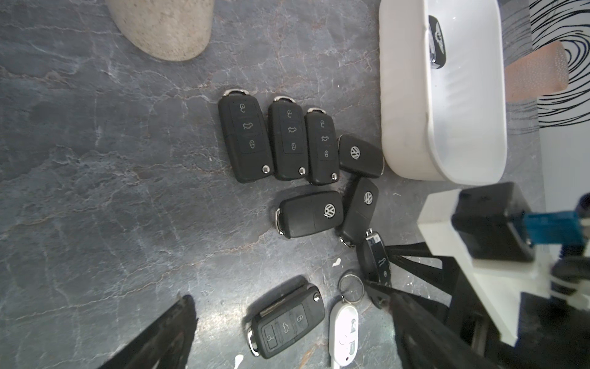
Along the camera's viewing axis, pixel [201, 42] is 15 cm out.
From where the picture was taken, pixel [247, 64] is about 18 cm away.
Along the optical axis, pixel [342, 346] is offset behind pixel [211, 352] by 4 cm.
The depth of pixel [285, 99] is 18 cm.
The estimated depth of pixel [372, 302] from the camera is 23 cm.
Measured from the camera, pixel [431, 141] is 19 cm away.
